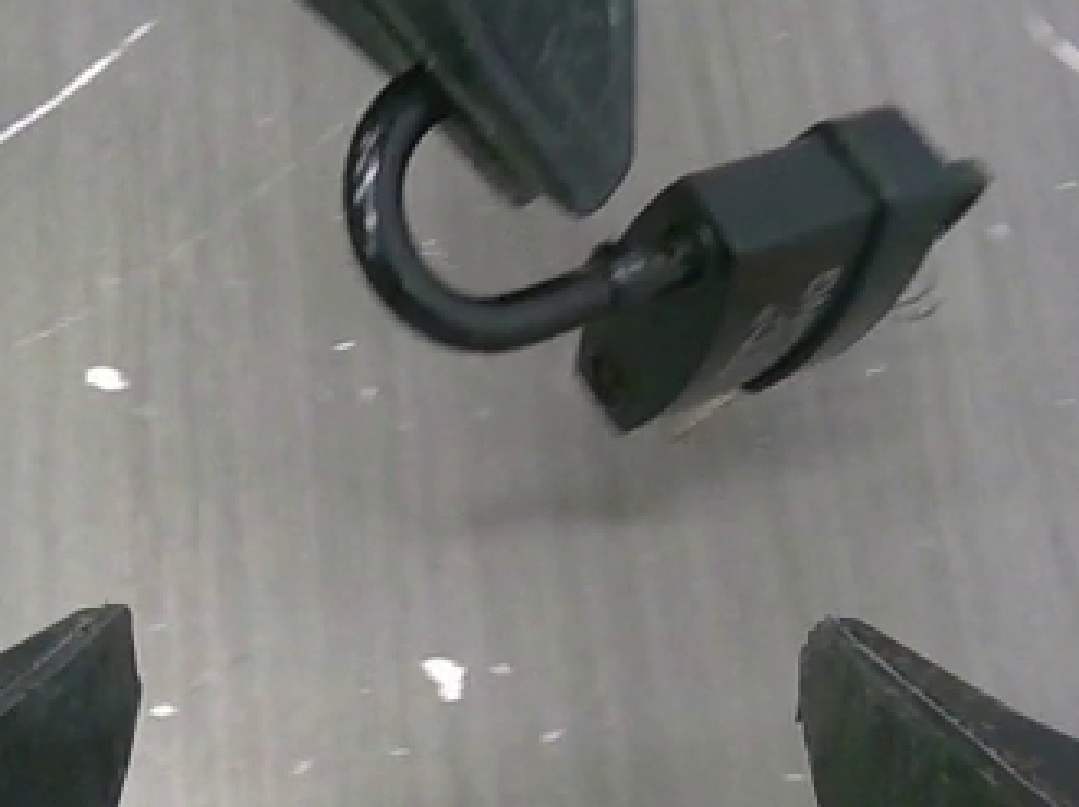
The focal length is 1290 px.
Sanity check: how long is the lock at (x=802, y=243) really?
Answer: 71 mm
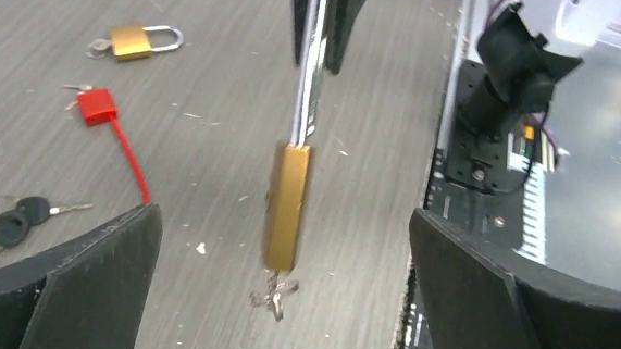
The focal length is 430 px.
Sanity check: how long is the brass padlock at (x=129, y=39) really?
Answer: 84 mm
